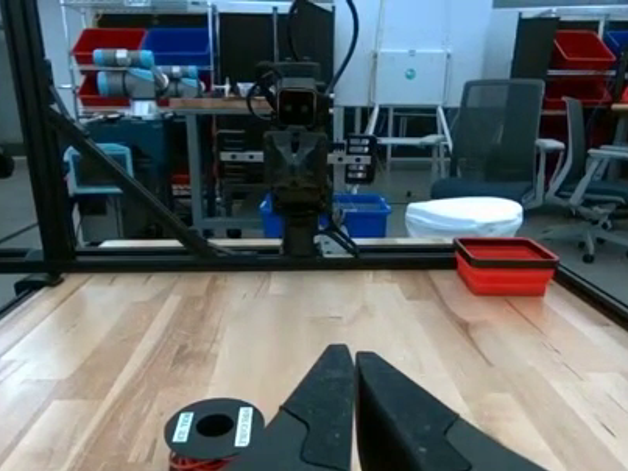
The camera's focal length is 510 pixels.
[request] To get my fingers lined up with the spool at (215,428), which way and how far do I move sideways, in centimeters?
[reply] It's 7.4 cm to the left.
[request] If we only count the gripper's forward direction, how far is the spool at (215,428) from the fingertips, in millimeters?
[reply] The spool at (215,428): 197 mm.
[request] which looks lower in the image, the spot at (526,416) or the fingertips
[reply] The spot at (526,416) is lower in the image.
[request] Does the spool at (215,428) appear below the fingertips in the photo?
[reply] Yes.
